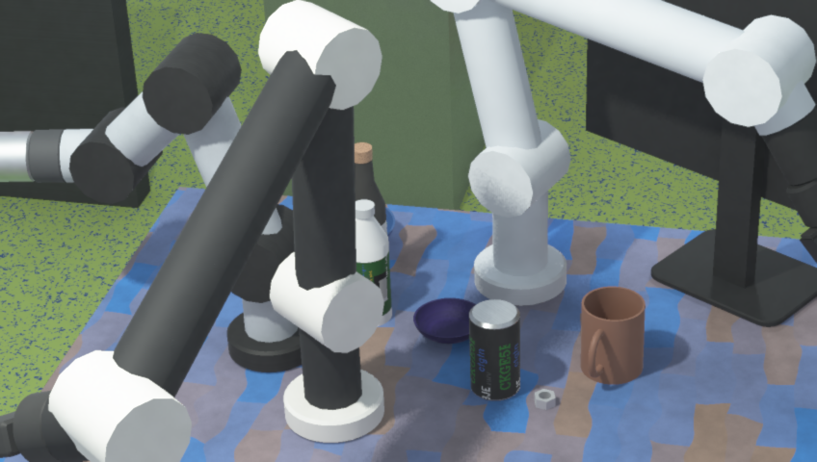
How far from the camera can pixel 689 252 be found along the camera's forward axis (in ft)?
8.55

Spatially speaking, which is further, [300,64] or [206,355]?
[206,355]

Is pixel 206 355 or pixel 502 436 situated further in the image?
pixel 206 355

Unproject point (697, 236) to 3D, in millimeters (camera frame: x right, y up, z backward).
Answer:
(432, -8, -2644)

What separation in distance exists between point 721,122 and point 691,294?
25.0 cm

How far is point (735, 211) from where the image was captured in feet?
8.11

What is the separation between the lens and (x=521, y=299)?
2508 mm

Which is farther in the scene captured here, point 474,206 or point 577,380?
point 474,206

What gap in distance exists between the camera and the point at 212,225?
6.065ft

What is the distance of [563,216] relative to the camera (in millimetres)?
4084

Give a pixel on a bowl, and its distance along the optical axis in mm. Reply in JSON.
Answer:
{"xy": [444, 320], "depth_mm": 2487}

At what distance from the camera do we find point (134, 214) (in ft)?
13.66

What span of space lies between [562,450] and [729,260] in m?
0.45

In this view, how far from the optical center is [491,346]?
2.28 metres

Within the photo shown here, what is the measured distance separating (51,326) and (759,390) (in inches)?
74.39

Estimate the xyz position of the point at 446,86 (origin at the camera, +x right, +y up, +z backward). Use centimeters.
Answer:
(8.4, 31.9, -389.3)

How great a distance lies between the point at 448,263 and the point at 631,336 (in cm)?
39.6

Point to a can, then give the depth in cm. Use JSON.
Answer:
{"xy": [494, 349], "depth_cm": 228.0}

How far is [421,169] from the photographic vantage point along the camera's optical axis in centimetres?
401.8
